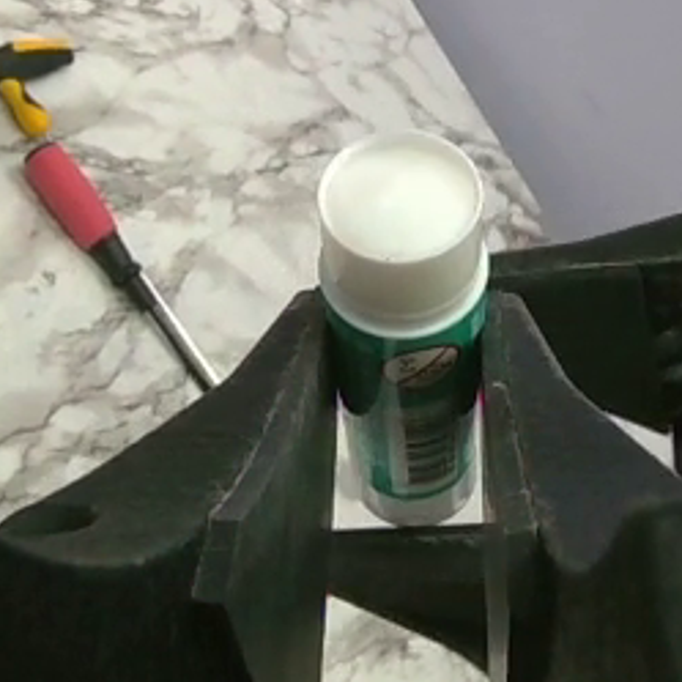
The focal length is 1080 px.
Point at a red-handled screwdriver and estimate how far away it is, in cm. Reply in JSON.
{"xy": [58, 182], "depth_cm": 52.8}
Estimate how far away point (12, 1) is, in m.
0.609
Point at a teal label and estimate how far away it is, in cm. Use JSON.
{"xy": [406, 390], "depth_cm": 13.1}
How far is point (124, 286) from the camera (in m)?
0.536
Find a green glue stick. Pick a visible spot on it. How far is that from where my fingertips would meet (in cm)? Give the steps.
Where the fingertips would meet: at (412, 319), depth ≈ 14.9 cm
Green glue stick: at (401, 195), depth ≈ 11.5 cm
Ahead = object depth - fingertip depth = 11.5 - 14.9 = -3.4 cm
Right of the fingertips ≈ 0.0 cm
Down from the fingertips ≈ -1.7 cm
Straight-line distance = √(ahead² + right² + down²) = √((-3.4)² + 0.0² + (-1.7)²) = 3.8 cm
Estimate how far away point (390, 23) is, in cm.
89.9
